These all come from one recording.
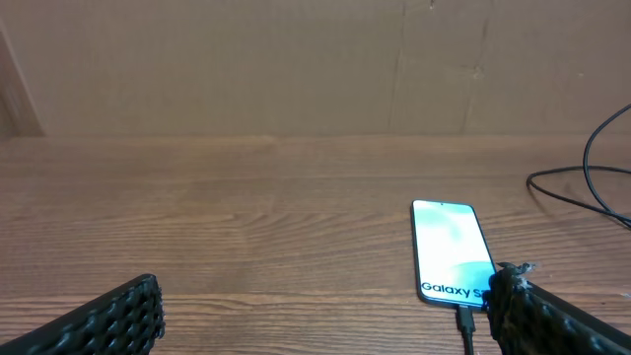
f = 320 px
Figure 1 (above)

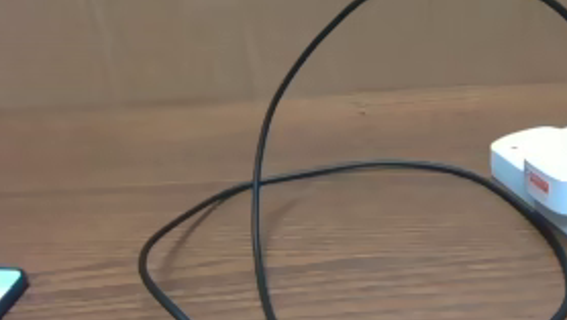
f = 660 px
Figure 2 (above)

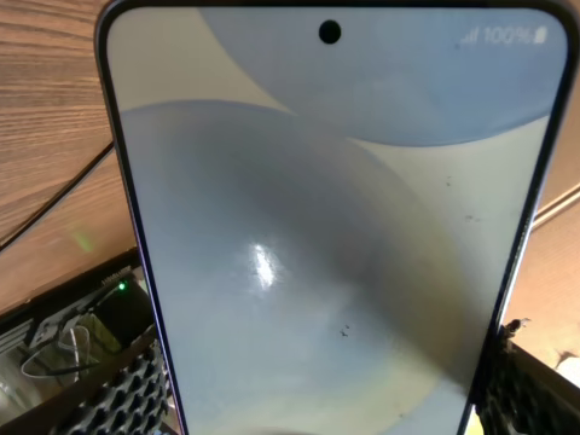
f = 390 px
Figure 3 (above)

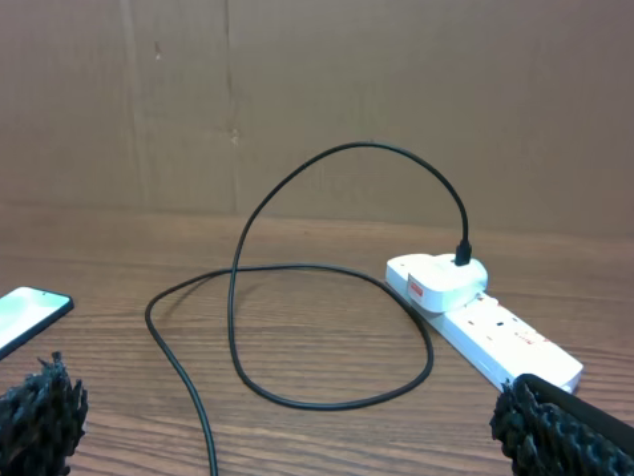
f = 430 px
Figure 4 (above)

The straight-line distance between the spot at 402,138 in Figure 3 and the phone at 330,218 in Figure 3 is 2.0 cm.
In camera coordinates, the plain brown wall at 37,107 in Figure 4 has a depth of 61.1 cm.
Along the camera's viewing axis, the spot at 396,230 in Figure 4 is 60.9 cm out.
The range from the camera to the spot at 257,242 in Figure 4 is 56.5 cm.
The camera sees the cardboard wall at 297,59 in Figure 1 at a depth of 56.0 cm.
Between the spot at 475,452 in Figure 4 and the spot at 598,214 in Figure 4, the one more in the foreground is the spot at 475,452 in Figure 4.
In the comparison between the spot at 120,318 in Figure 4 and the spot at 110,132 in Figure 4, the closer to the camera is the spot at 120,318 in Figure 4.
